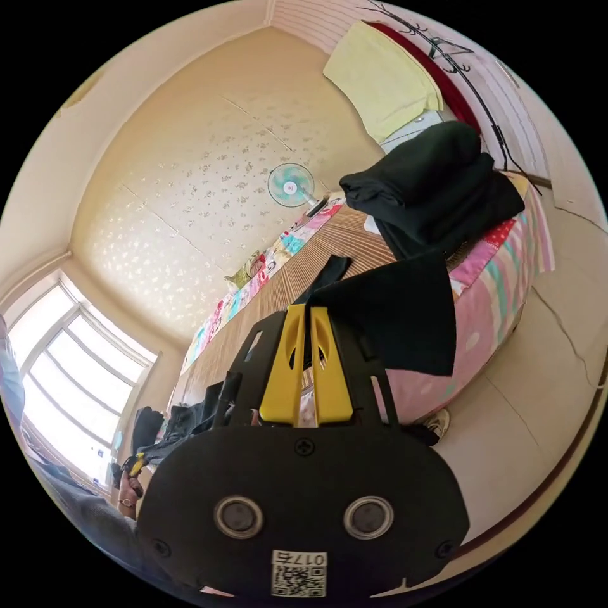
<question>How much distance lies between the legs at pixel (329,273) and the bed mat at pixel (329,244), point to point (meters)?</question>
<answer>0.256 m.</answer>
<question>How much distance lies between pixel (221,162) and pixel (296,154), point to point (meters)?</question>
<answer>0.751 m.</answer>
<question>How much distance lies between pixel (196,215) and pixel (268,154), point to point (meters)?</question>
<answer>0.968 m.</answer>
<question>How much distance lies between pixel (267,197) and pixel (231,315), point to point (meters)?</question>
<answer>1.215 m.</answer>
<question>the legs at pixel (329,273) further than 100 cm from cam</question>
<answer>No.</answer>
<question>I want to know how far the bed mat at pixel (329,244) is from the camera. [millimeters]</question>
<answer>798 mm.</answer>
